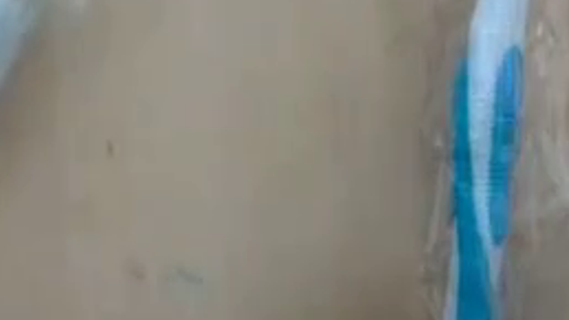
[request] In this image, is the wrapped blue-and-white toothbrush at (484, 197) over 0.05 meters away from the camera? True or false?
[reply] True
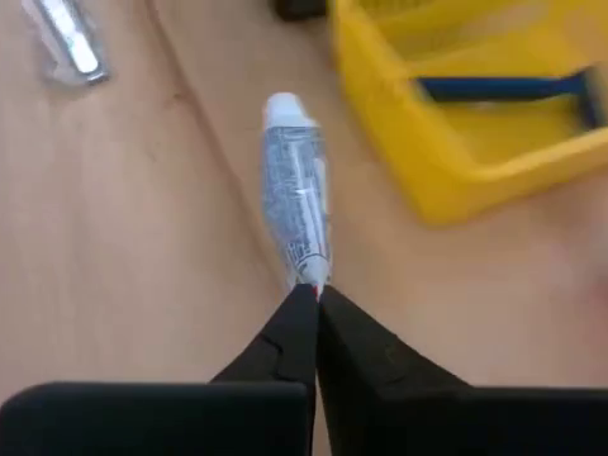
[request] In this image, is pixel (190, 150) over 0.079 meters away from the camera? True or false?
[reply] True
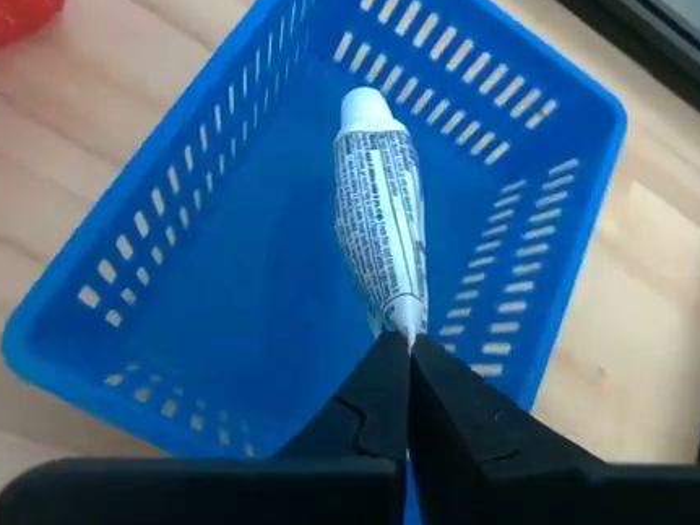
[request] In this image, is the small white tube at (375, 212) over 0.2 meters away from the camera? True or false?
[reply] False
